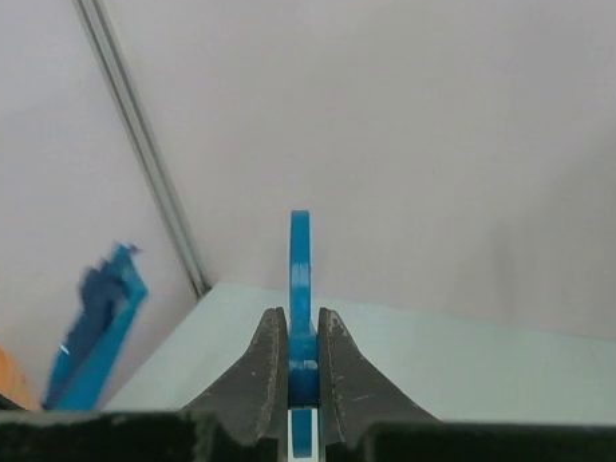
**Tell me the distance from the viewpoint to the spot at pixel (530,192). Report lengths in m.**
0.661 meters from the camera.

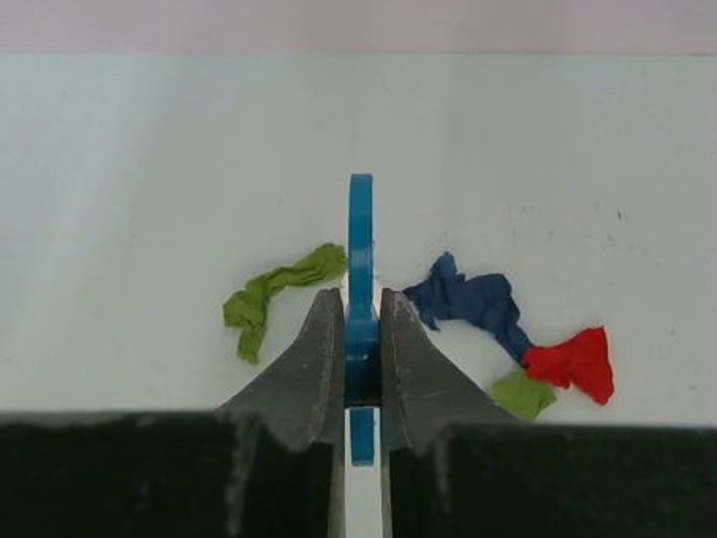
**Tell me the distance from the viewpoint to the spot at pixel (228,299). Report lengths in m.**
0.585 meters from the camera.

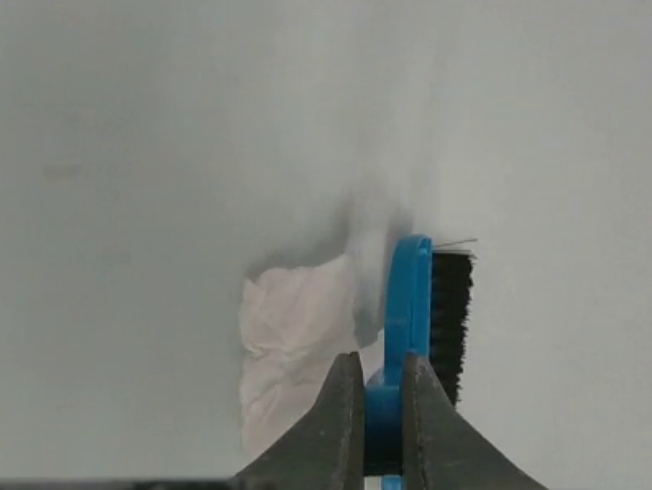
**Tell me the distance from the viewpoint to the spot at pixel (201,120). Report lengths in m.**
0.256 meters from the camera.

